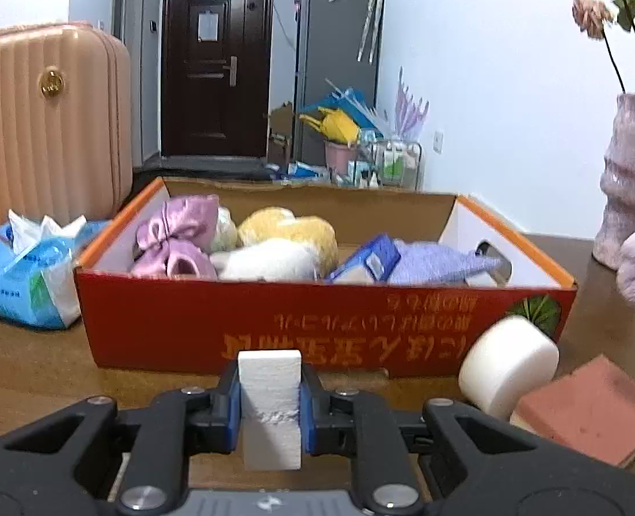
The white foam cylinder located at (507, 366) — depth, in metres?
~0.221 metres
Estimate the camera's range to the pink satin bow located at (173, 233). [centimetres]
~30.2 centimetres
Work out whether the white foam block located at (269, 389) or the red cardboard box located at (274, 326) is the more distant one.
The red cardboard box
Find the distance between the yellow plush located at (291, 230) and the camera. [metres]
~0.349 metres
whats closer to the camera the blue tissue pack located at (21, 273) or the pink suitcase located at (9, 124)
The blue tissue pack
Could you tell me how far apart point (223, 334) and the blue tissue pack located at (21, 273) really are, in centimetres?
~17.5 centimetres
